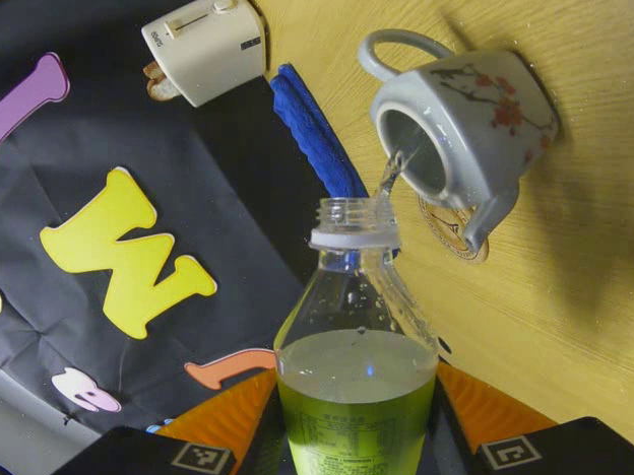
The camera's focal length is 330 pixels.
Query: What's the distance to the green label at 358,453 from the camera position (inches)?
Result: Roughly 3.6 in.
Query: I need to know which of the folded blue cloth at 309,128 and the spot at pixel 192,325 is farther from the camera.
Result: The spot at pixel 192,325.
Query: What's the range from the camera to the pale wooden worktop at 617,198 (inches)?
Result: Roughly 3.5 in.
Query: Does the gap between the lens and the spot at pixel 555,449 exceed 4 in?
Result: No.
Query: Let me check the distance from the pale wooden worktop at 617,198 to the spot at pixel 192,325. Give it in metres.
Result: Roughly 0.675 m.
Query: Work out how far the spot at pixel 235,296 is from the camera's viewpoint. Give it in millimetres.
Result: Roughly 595 mm.
